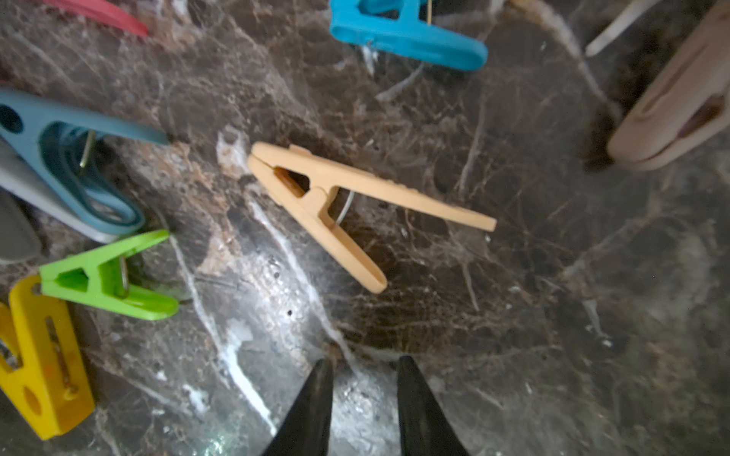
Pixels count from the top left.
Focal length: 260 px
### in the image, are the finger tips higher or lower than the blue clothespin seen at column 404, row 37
Lower

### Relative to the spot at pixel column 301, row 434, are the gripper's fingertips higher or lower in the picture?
Higher

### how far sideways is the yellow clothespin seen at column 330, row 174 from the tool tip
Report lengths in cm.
Left: 1.1 cm

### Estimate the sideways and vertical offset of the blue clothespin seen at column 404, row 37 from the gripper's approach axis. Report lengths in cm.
Right: 1.1 cm, up: 10.1 cm

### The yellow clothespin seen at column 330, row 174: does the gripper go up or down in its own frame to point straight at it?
Up

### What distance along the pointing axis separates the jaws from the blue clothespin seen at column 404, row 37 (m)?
0.029 m

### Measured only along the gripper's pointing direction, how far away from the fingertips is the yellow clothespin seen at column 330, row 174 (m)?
0.015 m

